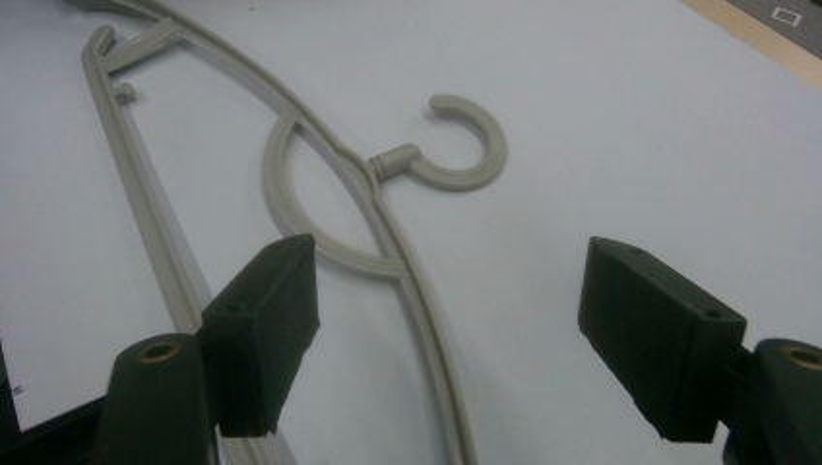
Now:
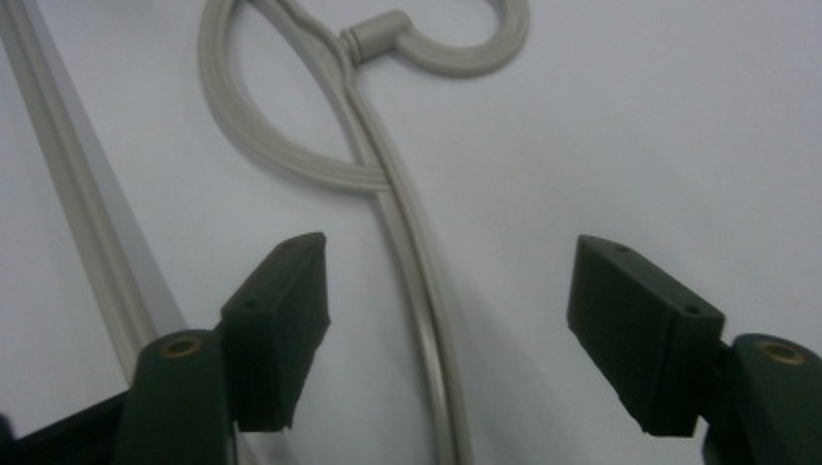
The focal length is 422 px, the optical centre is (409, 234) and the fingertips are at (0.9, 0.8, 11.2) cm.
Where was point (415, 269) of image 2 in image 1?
[430, 335]
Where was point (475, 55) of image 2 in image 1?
[469, 175]
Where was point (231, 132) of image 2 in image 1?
[286, 230]
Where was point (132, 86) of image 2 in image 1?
[211, 193]
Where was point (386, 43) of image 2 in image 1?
[402, 166]
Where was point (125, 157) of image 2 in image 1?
[205, 247]
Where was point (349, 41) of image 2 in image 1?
[376, 165]
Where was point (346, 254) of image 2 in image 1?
[376, 326]
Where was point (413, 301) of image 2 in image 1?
[430, 362]
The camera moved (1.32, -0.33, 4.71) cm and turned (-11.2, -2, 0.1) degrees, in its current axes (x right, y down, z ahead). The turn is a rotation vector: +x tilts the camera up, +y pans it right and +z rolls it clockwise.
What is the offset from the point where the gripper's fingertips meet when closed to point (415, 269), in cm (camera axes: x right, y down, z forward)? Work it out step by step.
Same point in image 1: (430, 335)
Lens distortion: small
Without the rotation = (430, 335) rotated by (11.2, 2, -0.1) degrees = (444, 251)
Disparity in x = 444 - 415 = 29 px
Pixels from centre = 444 - 409 = 35 px
Depth = (focal length × move right - pixels from centre × move ahead) / disparity = (422 × 1.32 - 35 × 4.71) / 29 = (557.04 - 164.85) / 29 = 392.19 / 29 = 13.5 cm
Right of the camera = (x - centre x) × depth / focal length = (415 - 409) × 13.5 / 422 = 0.2 cm
Down from the camera = (y - centre y) × depth / focal length = (269 - 234) × 13.5 / 422 = 1.1 cm
Offset = (right, down, depth) - fingertips = (0.2, 1.1, 13.5) - (0.9, 0.8, 11.2) = (-0.7, 0.3, 2.3) cm
Would closing now pinch that exact spot? no
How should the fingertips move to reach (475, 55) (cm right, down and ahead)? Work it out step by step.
Same point in image 1: (469, 175)
Lens distortion: small
Without the rotation = (469, 175) rotated by (11.2, 2, -0.1) degrees = (487, 87)
Disparity in y = 87 - 55 = 32 px
Pixels from centre = 87 - 234 = -147 px
Depth = (focal length × move down - pixels from centre × move ahead) / disparity = (422 × (-0.33) - (-147) × 4.71) / 32 = (-139.26 - (-692.37)) / 32 = 553.11 / 32 = 17.3 cm
Right of the camera = (x - centre x) × depth / focal length = (475 - 409) × 17.3 / 422 = 2.7 cm
Down from the camera = (y - centre y) × depth / focal length = (55 - 234) × 17.3 / 422 = -7.3 cm
Offset = (right, down, depth) - fingertips = (2.7, -7.3, 17.3) - (0.9, 0.8, 11.2) = (1.8, -8.1, 6.1) cm
Would closing now pinch that exact spot? no
